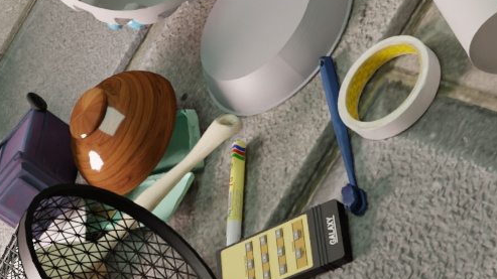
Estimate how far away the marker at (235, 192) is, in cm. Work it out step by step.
Opposite edges: (239, 140), (233, 243)
Actual span parallel to the image plane ≈ 10.0 cm
Apparent span = √((239 - 233)² + (243 - 140)²) = 103 px
Focal length ≈ 930 px
Depth = focal length · actual span / apparent span = 930 · 10.0 / 103 = 90.3 cm
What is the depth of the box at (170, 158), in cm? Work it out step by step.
Opposite edges: (189, 108), (132, 199)
Actual span parallel to the image plane ≈ 12.0 cm
Apparent span = √((189 - 132)² + (199 - 108)²) = 107 px
Depth = focal length · actual span / apparent span = 930 · 12.0 / 107 = 104.3 cm
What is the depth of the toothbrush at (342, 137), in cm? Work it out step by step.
Opposite edges: (321, 57), (358, 216)
Actual span parallel to the image plane ≈ 14.6 cm
Apparent span = √((358 - 321)² + (216 - 57)²) = 163 px
Depth = focal length · actual span / apparent span = 930 · 14.6 / 163 = 83.3 cm
